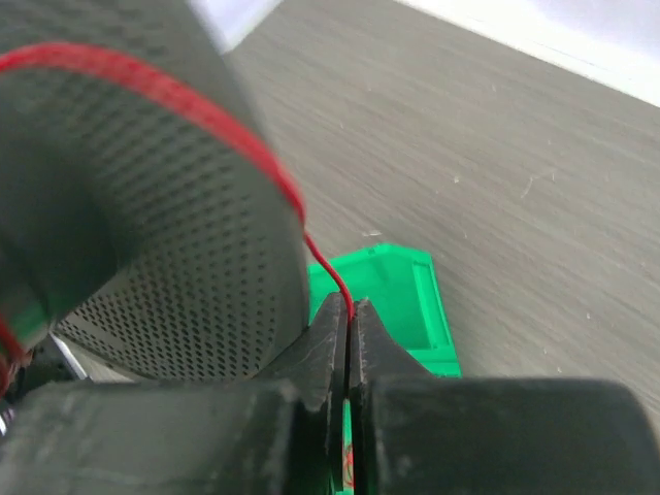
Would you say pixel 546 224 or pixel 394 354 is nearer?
pixel 394 354

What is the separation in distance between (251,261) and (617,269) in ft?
1.52

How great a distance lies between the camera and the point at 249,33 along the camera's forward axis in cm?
77.3

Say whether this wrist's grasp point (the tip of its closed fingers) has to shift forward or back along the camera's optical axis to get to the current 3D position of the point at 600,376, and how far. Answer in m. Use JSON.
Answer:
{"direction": "forward", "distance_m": 0.267}

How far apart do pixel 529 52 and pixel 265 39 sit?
0.42 m

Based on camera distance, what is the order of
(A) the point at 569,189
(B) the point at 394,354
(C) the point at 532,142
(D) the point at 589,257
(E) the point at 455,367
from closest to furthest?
(B) the point at 394,354, (E) the point at 455,367, (D) the point at 589,257, (A) the point at 569,189, (C) the point at 532,142

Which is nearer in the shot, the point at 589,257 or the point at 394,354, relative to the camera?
the point at 394,354

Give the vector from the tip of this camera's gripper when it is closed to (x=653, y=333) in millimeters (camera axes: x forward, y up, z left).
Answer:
(266, -65, -312)

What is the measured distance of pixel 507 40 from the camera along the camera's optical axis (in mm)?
606

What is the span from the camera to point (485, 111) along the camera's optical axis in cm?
57.1

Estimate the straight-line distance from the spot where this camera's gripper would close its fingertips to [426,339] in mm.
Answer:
350

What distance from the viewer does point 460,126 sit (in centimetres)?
57.4

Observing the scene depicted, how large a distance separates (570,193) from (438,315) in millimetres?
215

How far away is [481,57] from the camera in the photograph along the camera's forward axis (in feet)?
1.99

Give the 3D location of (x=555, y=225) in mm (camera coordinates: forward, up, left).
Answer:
(486, 25, -255)

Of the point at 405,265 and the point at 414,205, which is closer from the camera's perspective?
the point at 405,265

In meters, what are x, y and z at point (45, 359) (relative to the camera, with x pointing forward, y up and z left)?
(0.593, -0.145, 0.366)

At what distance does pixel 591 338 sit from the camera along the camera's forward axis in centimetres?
43.1

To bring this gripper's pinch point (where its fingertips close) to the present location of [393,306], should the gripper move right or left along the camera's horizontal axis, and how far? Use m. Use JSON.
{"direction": "right", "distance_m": 0.066}

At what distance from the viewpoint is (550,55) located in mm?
577

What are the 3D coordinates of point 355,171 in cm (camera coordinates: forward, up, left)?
(59.6, 10.1, -3.5)

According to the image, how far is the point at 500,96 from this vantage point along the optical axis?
1.880 ft

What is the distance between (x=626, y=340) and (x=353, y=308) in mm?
415

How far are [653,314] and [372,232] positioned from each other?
1.023 ft

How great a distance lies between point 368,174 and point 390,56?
0.20 metres

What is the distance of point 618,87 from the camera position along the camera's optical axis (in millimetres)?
529

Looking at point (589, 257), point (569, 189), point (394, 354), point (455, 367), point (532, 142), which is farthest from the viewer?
point (532, 142)
